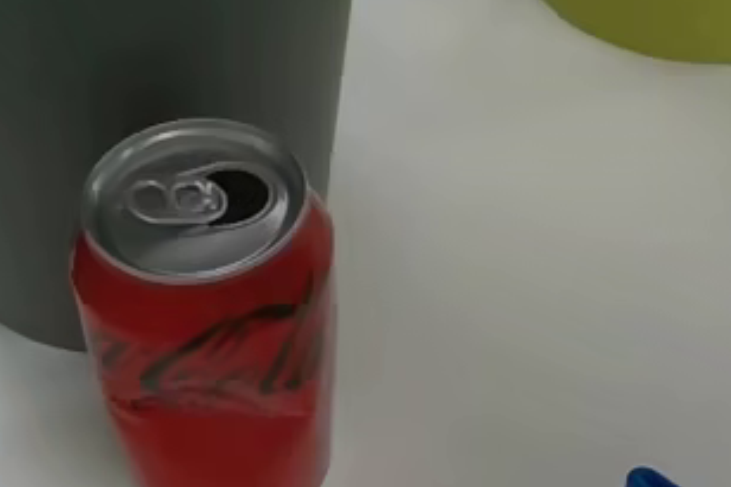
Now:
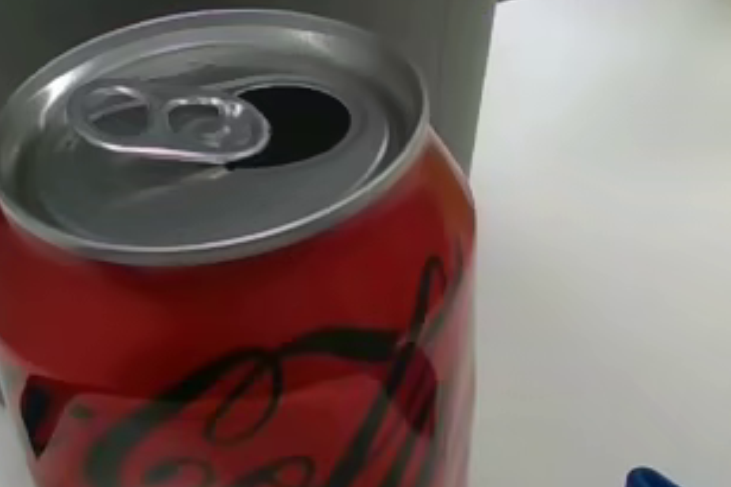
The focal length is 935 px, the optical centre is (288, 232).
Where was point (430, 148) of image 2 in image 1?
[311, 208]
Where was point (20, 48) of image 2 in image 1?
[55, 127]
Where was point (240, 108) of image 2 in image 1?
[210, 187]
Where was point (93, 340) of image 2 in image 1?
[151, 318]
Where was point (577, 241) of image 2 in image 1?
[408, 190]
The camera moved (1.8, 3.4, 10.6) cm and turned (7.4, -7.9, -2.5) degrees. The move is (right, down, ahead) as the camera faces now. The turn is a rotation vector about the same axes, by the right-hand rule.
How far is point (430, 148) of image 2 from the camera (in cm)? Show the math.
Match in image 1: (311, 208)
Lens distortion: small
Corrected for the turn = (311, 208) rotated by (-7.4, 7.9, 2.5) degrees = (440, 334)
Disparity in y = 334 − 148 = 186 px
Pixels from centre = 334 − 232 = 102 px
Depth = (focal length × move down − pixels from centre × move ahead) ÷ disparity = (935 × 3.4 − 102 × 10.6) ÷ 186 = (3179 − 1081.2) ÷ 186 = 2097.8 ÷ 186 = 11.3 cm
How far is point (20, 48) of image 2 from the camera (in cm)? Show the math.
Match in image 1: (55, 127)
Lens distortion: small
Corrected for the turn = (55, 127) rotated by (-7.4, 7.9, 2.5) degrees = (191, 242)
Disparity in y = 242 − 48 = 194 px
Pixels from centre = 242 − 232 = 10 px
Depth = (focal length × move down − pixels from centre × move ahead) ÷ disparity = (935 × 3.4 − 10 × 10.6) ÷ 194 = (3179 − 106) ÷ 194 = 3073 ÷ 194 = 15.8 cm
